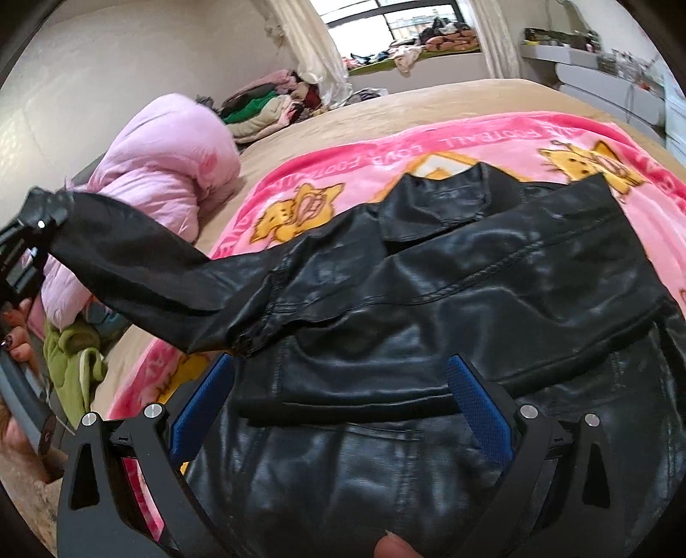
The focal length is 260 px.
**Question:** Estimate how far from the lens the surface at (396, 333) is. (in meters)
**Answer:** about 0.202 m

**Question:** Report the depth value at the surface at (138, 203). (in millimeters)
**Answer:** about 473 mm

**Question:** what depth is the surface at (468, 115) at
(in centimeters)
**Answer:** about 59.7 cm

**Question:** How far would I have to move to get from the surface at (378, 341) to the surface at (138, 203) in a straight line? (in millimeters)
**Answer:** about 633 mm

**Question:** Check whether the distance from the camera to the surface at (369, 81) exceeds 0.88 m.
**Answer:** yes

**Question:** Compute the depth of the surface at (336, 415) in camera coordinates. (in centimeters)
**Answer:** about 17.2 cm

